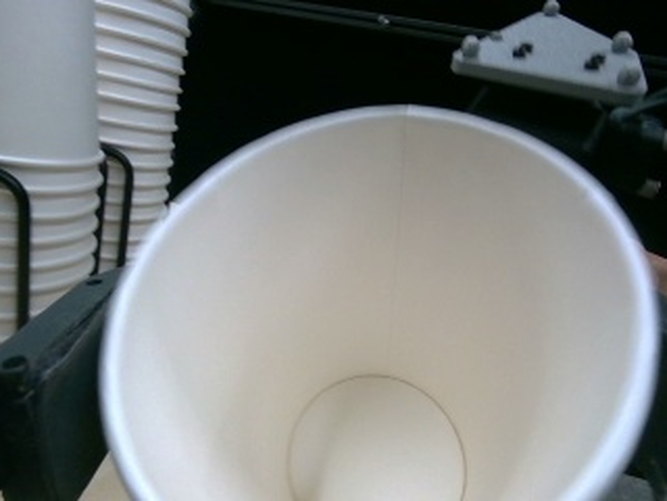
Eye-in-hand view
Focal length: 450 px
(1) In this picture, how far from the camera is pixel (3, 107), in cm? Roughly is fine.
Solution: Roughly 21 cm from the viewpoint.
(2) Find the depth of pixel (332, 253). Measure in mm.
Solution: About 98 mm.
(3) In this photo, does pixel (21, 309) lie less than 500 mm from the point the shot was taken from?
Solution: yep
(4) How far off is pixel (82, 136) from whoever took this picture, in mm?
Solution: About 238 mm.
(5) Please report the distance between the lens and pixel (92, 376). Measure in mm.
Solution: Looks like 67 mm.
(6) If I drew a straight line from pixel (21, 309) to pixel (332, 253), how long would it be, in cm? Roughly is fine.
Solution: roughly 22 cm
